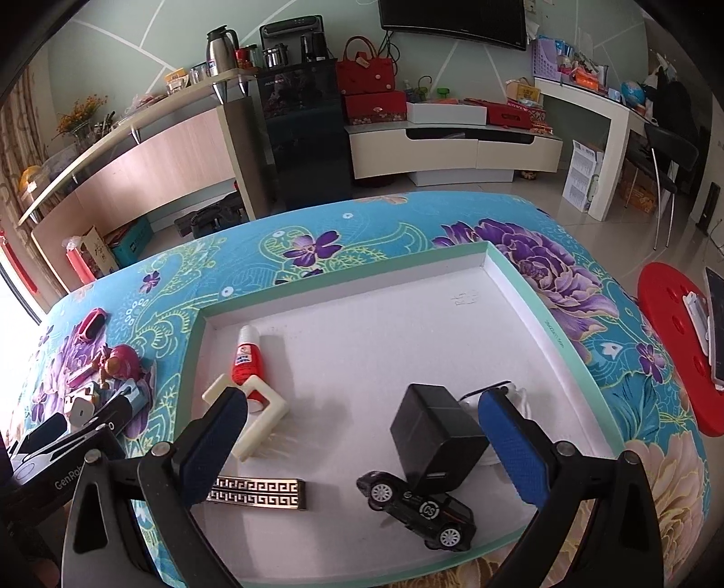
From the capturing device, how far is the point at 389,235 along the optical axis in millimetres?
314

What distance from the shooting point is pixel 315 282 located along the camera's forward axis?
0.802 ft

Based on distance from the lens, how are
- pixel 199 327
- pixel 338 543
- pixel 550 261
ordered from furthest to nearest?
1. pixel 550 261
2. pixel 199 327
3. pixel 338 543

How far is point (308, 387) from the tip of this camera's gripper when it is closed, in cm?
8.5

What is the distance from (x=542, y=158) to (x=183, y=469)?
6.241ft

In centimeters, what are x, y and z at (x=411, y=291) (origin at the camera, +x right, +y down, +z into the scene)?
(4.7, -1.8, 25.4)

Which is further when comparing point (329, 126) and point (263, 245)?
point (329, 126)

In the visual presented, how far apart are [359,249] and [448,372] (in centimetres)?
16.9

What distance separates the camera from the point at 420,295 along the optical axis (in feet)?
0.819

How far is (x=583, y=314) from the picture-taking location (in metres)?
0.207

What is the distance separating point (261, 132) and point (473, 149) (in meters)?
1.100

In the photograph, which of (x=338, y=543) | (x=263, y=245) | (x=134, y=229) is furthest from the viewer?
(x=134, y=229)

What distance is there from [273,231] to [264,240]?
0.020 m

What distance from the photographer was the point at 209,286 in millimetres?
294

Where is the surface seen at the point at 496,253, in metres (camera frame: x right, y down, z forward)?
(0.131, -0.055, 0.241)

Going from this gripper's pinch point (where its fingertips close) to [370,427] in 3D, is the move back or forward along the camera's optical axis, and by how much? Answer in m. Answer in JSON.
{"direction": "forward", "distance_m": 0.047}

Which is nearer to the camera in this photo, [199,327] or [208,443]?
[208,443]

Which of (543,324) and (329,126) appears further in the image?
(329,126)

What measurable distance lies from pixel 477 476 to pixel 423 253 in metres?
0.190

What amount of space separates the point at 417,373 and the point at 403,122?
1357 millimetres

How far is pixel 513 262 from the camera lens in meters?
0.265

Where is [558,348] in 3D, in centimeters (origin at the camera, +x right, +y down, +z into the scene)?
(15.5, 2.9, 17.6)

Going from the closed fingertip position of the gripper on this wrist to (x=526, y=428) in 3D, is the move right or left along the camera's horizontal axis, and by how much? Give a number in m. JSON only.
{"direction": "right", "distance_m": 0.054}

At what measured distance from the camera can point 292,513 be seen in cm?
13.9

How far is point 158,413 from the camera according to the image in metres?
0.195

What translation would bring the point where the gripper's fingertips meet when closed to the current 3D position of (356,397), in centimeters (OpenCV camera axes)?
(-0.4, 2.5, 6.3)

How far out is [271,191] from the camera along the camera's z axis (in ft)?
4.319
